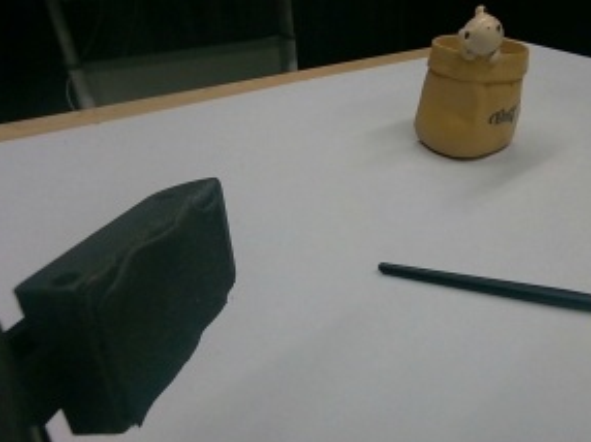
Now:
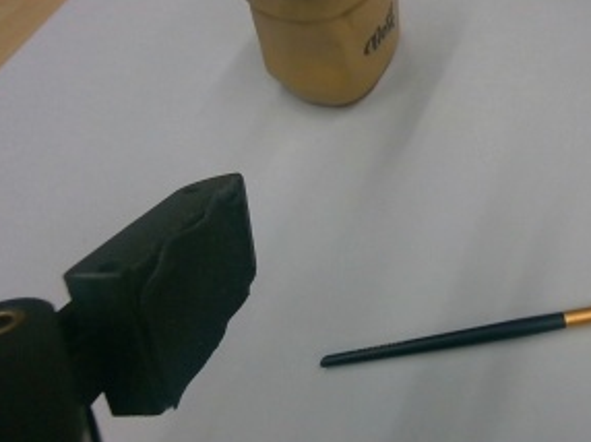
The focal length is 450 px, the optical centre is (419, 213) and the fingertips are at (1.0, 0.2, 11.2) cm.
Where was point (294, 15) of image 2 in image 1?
[455, 73]
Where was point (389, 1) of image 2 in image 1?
[515, 102]
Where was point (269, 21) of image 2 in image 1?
[435, 79]
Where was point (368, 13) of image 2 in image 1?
[501, 94]
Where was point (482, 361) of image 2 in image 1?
[519, 317]
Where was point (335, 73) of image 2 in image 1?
[464, 123]
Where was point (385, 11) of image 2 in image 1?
[510, 104]
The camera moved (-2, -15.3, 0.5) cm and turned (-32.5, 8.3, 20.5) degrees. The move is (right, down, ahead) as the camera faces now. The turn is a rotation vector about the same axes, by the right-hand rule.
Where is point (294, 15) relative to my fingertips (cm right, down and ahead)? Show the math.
Same point in image 1: (455, 73)
Lens distortion: small
Without the rotation = (455, 73) rotated by (32.5, -8.3, -20.5) degrees = (252, -308)
Disparity in y = -308 - 15 = -323 px
Pixels from centre = -308 - 213 = -521 px
Depth = (focal length * move down - pixels from centre * move ahead) / disparity = (450 * (-15.3) - (-521) * 0.5) / (-323) = (-6885 - (-260.5)) / (-323) = -6624.5 / (-323) = 20.5 cm
Right of the camera = (x - centre x) * depth / focal length = (294 - 419) * 20.5 / 450 = -5.7 cm
Down from the camera = (y - centre y) * depth / focal length = (15 - 213) * 20.5 / 450 = -9.0 cm
From the fingertips = (right, down, depth) - fingertips = (-5.7, -9.0, 20.5) - (1.0, 0.2, 11.2) = (-6.7, -9.2, 9.3) cm
Between the fingers? no
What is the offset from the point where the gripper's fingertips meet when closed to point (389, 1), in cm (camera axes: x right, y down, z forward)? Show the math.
Same point in image 1: (515, 102)
Lens distortion: small
Without the rotation = (515, 102) rotated by (32.5, -8.3, -20.5) degrees = (352, -277)
Disparity in y = -277 - 1 = -278 px
Pixels from centre = -277 - 213 = -490 px
Depth = (focal length * move down - pixels from centre * move ahead) / disparity = (450 * (-15.3) - (-490) * 0.5) / (-278) = (-6885 - (-245)) / (-278) = -6640 / (-278) = 23.9 cm
Right of the camera = (x - centre x) * depth / focal length = (389 - 419) * 23.9 / 450 = -1.6 cm
Down from the camera = (y - centre y) * depth / focal length = (1 - 213) * 23.9 / 450 = -11.3 cm
From the fingertips = (right, down, depth) - fingertips = (-1.6, -11.3, 23.9) - (1.0, 0.2, 11.2) = (-2.6, -11.5, 12.7) cm
Between the fingers? no
